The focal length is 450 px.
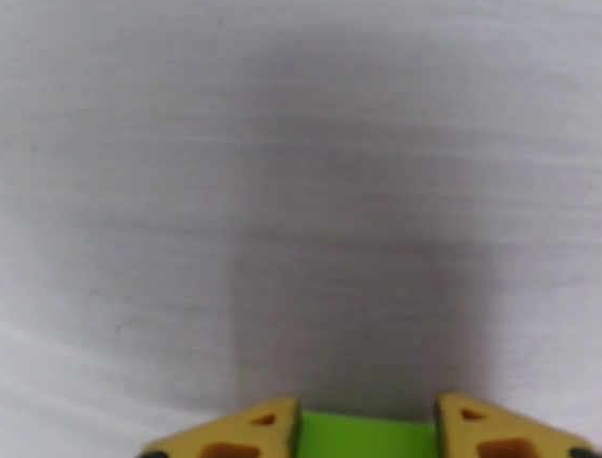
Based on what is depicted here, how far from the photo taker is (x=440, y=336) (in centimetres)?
9.1

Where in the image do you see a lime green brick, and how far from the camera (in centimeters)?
(367, 453), 7.8 centimeters

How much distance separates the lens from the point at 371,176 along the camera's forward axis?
0.08 metres

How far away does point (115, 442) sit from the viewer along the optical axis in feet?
0.39

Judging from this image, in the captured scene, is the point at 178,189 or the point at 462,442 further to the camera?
the point at 178,189

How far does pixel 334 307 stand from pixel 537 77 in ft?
0.21

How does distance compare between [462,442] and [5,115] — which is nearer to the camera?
[462,442]

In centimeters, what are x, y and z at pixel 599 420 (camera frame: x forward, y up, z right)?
(9.3, -5.6, 8.0)

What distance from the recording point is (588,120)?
0.07 metres

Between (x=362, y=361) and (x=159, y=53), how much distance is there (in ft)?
0.26

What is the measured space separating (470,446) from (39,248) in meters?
0.11

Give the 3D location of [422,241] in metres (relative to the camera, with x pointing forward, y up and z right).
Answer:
(0.086, -0.003, 0.024)

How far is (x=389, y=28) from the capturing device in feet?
0.25

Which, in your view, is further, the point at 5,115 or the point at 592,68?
the point at 5,115

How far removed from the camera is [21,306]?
0.11 m

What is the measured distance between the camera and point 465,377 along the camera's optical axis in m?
0.09

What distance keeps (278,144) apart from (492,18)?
0.160ft

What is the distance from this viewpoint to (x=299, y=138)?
84 millimetres
